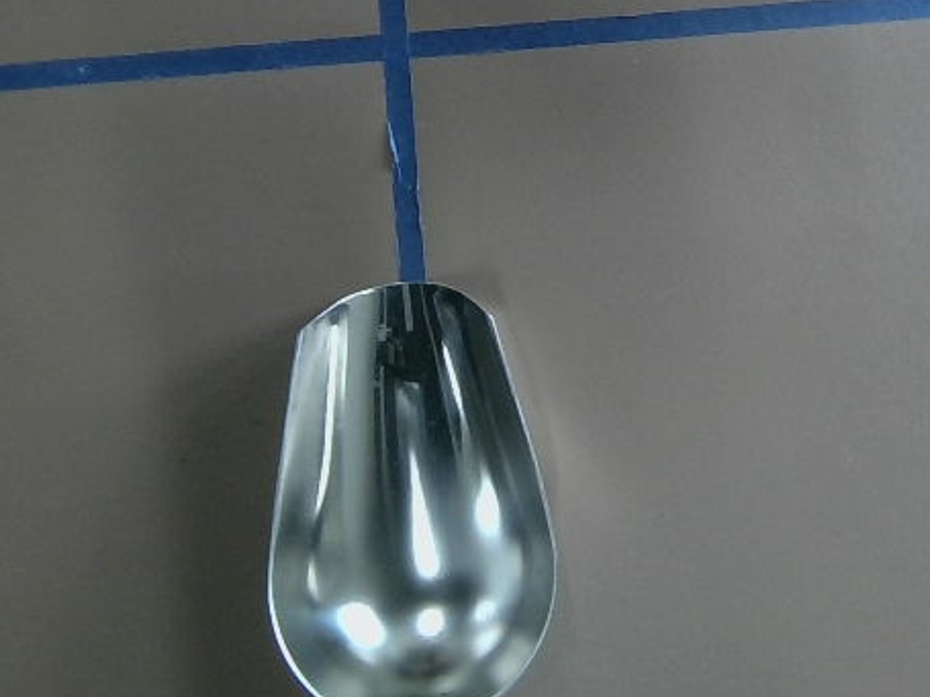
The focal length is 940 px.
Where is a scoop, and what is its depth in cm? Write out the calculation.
Position in the image: (411, 552)
Edges: (276, 494), (542, 494)
Size in pixels = 542 - 276 = 266 px
Actual size ≈ 9.3 cm
Distance = focal length · actual size / size in pixels = 940 · 9.3 / 266 = 32.9 cm
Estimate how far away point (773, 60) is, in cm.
35.9
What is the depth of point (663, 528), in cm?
36.1
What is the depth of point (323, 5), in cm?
35.8
